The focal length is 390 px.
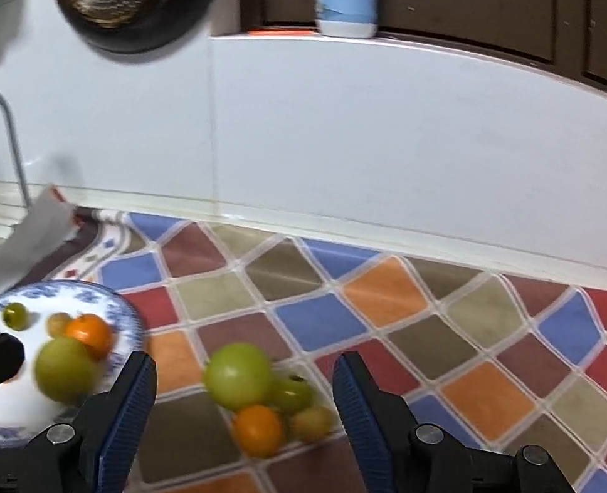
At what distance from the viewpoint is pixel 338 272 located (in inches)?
15.53

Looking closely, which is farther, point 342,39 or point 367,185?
point 367,185

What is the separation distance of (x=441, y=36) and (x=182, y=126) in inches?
11.96

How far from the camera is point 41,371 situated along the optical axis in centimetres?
21.7

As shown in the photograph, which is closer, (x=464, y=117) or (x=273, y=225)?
(x=464, y=117)

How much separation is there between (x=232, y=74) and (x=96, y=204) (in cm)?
25.2

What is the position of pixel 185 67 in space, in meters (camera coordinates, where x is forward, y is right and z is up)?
(0.363, -0.119, 0.191)

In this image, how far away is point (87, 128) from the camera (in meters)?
0.422

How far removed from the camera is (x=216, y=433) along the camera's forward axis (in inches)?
9.40

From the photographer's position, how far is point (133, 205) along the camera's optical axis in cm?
44.8

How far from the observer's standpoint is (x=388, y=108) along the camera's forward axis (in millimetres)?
345

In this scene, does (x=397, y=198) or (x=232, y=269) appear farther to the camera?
(x=232, y=269)

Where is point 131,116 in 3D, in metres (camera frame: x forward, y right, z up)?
(0.403, -0.197, 0.155)

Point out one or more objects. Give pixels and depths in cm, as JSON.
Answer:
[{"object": "tabletop", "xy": [427, 387], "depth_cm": 28.8}]

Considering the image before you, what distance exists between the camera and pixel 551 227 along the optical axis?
35.6cm

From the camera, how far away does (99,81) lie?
0.387 meters

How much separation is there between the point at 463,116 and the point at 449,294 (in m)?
0.174

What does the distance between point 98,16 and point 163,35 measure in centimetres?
7.6
